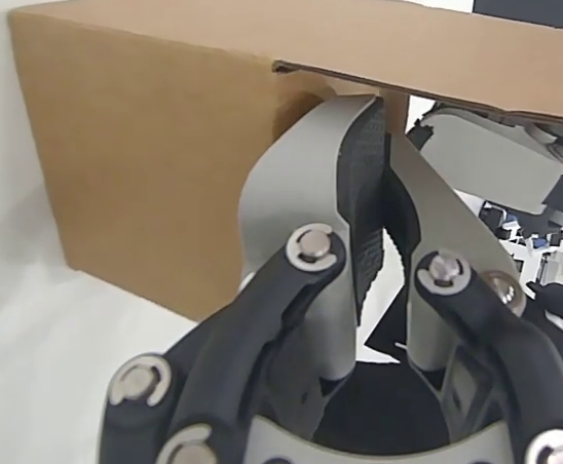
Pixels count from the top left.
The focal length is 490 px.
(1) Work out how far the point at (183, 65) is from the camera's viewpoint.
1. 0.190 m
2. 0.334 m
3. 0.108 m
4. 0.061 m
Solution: 3. 0.108 m
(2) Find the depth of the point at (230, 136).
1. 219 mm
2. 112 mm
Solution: 2. 112 mm
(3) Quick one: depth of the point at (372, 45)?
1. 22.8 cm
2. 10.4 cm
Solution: 2. 10.4 cm
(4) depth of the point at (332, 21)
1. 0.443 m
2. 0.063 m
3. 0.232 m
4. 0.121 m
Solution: 4. 0.121 m
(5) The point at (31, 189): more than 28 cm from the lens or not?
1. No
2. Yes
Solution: 1. No
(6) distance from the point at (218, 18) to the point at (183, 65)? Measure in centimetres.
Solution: 2.3 cm
